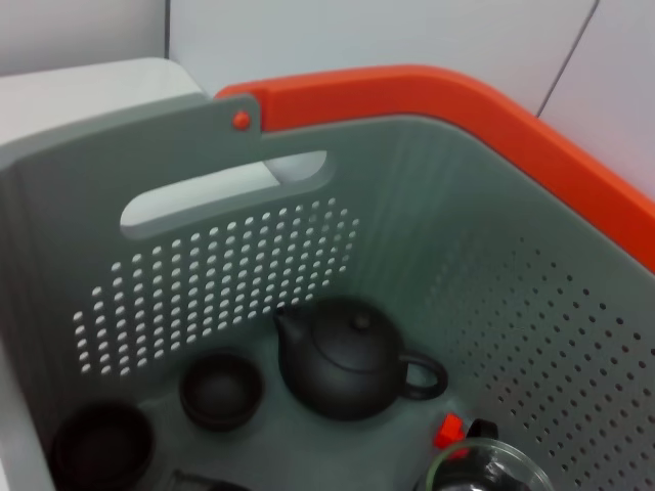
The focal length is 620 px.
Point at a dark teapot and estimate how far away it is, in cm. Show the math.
Location: (344, 358)
Edges: (348, 298), (372, 415)
Size in the image = √((372 - 348)² + (415 - 298)²) = 119 px
Physical size ≈ 6.9 cm
Depth = focal length · physical size / size in the image = 620 · 6.9 / 119 = 35.9 cm
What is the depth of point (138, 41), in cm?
60.2
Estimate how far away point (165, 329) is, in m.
0.33
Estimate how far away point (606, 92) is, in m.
0.28
